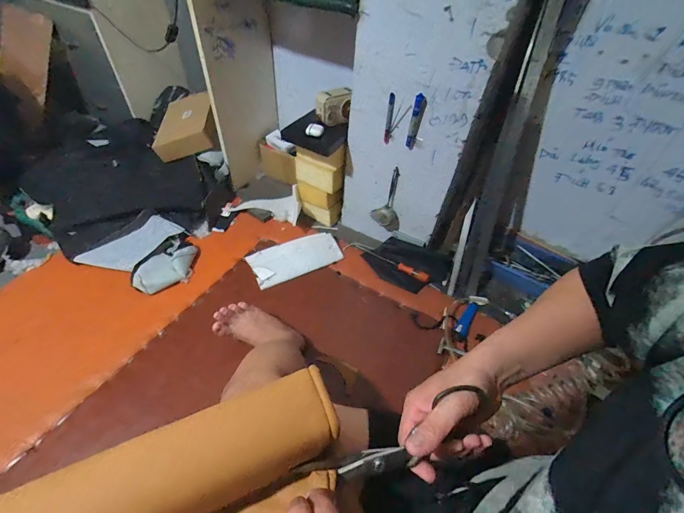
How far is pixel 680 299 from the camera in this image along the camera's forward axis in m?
0.263

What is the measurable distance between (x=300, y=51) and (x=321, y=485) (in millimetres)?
1170

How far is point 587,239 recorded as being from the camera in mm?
1108

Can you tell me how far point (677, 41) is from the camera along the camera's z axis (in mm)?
864

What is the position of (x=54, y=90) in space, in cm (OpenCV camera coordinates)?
(-124.2, -71.4, 143.1)

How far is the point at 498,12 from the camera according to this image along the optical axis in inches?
27.99

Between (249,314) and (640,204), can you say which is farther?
(640,204)

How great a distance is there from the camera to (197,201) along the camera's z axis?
114.2cm

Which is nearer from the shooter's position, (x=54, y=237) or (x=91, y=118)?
(x=54, y=237)

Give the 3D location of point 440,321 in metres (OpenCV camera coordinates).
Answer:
(0.289, 0.191, 0.977)

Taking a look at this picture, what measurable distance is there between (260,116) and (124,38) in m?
0.513

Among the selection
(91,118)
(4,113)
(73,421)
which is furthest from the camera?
(91,118)

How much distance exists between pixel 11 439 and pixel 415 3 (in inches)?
50.60

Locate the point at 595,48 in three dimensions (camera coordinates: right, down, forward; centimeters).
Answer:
(69.3, -56.8, 90.6)

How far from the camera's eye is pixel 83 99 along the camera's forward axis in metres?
1.464

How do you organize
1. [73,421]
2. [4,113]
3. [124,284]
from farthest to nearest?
[4,113] > [124,284] > [73,421]

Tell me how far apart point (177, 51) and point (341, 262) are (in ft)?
3.488

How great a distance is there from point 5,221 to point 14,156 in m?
0.228

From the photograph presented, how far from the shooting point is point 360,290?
103.0 cm

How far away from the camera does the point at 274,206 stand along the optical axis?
48.20 inches

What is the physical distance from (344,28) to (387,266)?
0.666 meters

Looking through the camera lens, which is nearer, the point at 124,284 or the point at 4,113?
the point at 124,284

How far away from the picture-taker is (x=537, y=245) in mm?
1162
